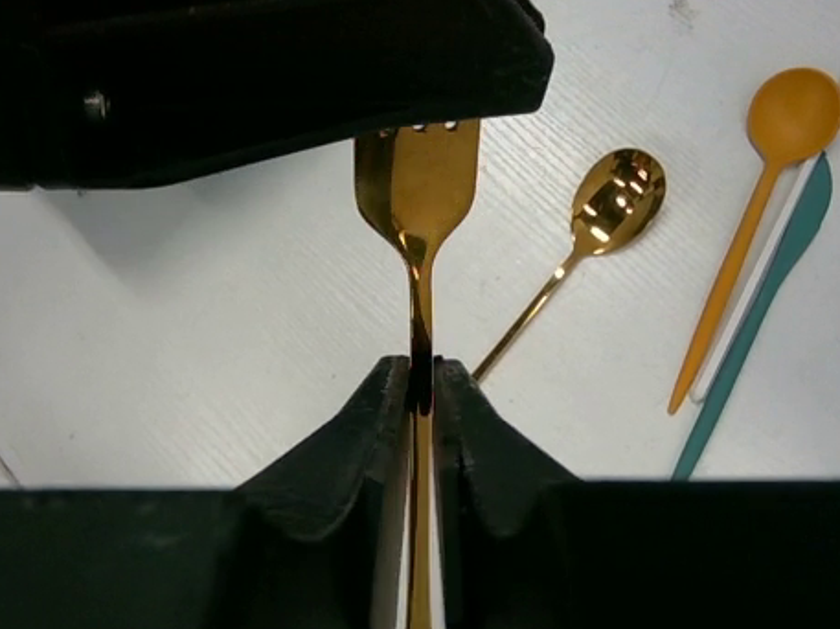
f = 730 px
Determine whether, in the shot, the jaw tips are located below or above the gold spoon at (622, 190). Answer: below
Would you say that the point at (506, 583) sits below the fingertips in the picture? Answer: yes
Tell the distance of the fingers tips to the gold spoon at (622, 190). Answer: about 22.4 cm
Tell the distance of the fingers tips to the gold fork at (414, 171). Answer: about 4.1 cm
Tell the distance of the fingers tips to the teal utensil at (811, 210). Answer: about 27.6 cm
